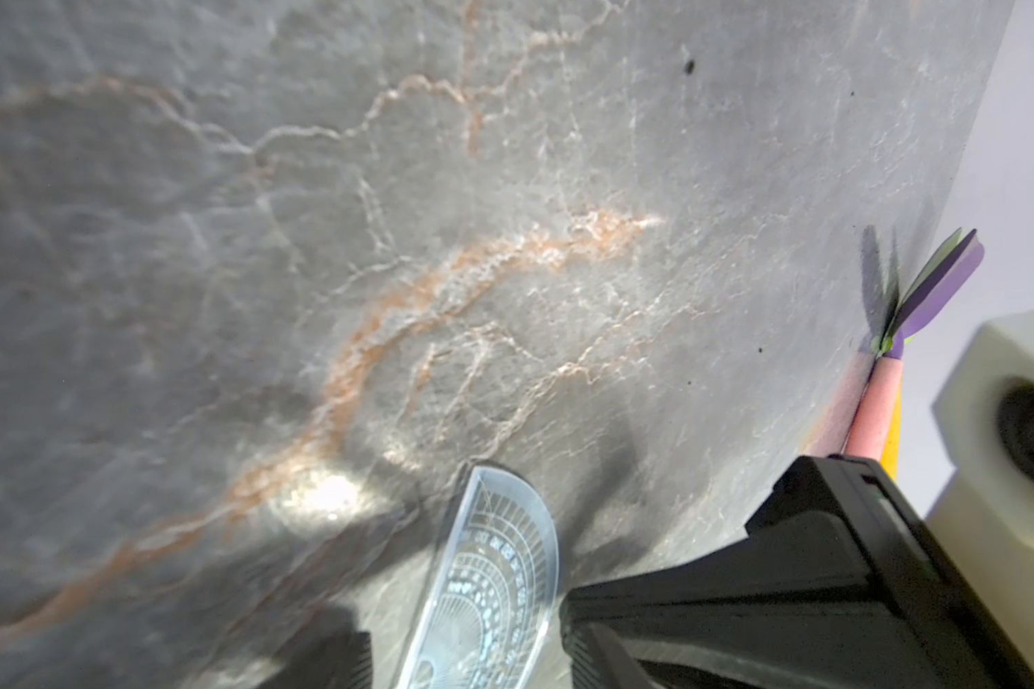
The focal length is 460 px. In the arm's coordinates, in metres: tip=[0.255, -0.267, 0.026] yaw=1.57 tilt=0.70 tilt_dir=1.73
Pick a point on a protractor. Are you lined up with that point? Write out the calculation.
Protractor: at (474, 627)
Going straight down, the gripper lands at: (418, 605)
Gap right in the picture: about 0.018 m
Gap up in the picture: about -0.018 m
Picture right, in the arm's axes = (cos(yaw), sin(yaw)) = (cos(1.57), sin(1.57)) = (0.001, 1.000)
Picture up, in the arm's axes = (-sin(yaw), cos(yaw)) = (-1.000, 0.001)
Move = gap right * picture right + gap up * picture up = 0.018 * (0.001, 1.000) + (-0.018) * (-1.000, 0.001) = (0.018, 0.018) m
New position = tip + move = (0.255, -0.267) + (0.018, 0.018) = (0.273, -0.249) m
Length of the move = sqrt(0.018^2 + 0.018^2) = 0.025 m
Lined up (within 0.02 m)? 0.025 >= 0.02, so no
